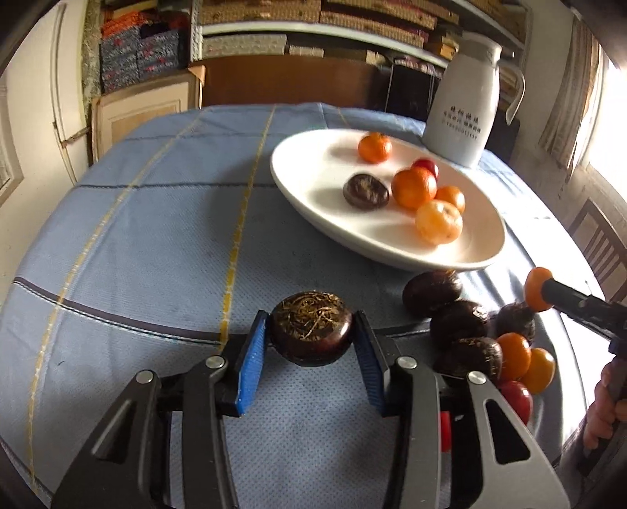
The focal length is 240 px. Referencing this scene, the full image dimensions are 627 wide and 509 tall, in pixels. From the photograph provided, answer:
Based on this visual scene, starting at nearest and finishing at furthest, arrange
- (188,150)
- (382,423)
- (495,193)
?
(382,423), (188,150), (495,193)

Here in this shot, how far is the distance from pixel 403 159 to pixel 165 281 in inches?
12.85

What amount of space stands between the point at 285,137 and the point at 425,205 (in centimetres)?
26.2

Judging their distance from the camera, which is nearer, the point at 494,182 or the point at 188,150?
the point at 188,150

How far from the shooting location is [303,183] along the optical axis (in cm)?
23.3

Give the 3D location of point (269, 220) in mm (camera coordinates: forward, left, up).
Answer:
(207, 35, 33)

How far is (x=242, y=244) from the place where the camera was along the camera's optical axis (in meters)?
0.185

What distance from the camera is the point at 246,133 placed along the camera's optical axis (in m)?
0.352

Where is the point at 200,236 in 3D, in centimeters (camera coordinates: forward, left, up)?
(18.6, 9.1, 1.8)

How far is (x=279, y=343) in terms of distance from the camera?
104 millimetres

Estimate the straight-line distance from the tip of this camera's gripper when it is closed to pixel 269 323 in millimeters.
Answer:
27

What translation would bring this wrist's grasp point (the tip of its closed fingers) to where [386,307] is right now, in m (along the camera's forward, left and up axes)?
(0.029, -0.053, 0.000)

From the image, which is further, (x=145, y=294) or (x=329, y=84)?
(x=329, y=84)

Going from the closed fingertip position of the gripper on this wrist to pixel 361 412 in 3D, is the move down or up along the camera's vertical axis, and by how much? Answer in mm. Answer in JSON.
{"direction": "down", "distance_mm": 50}

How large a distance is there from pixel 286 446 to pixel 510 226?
1.264ft

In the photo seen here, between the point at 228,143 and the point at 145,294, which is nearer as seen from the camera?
the point at 145,294

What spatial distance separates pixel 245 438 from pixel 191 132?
44.4 cm

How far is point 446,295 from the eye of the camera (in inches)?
5.09

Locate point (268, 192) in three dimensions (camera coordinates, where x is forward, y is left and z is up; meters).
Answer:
(0.235, 0.042, 0.066)

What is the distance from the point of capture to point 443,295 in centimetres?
13.0

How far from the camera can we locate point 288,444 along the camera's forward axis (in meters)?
0.095

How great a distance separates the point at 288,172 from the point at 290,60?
1015 millimetres

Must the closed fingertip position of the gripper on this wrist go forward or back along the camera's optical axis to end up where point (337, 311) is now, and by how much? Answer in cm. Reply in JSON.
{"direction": "back", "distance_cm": 2.1}

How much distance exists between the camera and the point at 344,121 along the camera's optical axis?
455 mm

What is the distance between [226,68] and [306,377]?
1.214 m

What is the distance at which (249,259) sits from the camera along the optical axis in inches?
6.92

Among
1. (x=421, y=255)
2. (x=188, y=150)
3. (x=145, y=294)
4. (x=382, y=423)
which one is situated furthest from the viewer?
(x=188, y=150)
